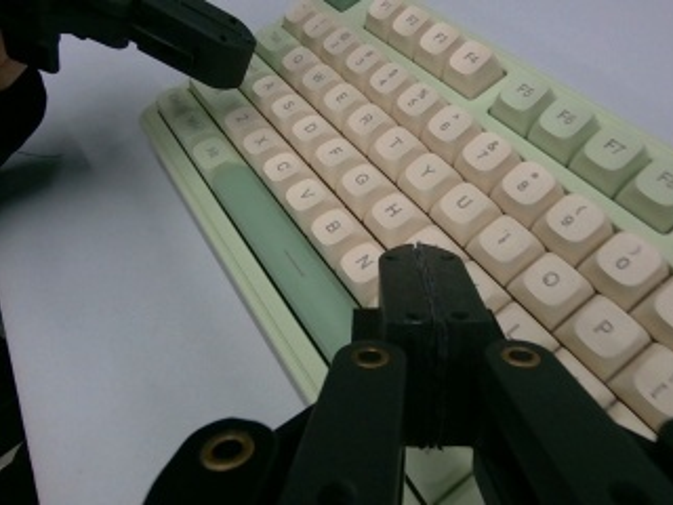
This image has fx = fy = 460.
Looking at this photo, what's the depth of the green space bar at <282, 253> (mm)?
160 millimeters
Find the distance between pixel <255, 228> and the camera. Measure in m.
0.170 meters
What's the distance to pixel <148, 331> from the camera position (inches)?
7.6 inches
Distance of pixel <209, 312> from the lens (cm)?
18.9 centimeters
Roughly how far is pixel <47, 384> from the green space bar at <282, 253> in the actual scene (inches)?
4.5 inches
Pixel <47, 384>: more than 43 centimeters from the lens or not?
no
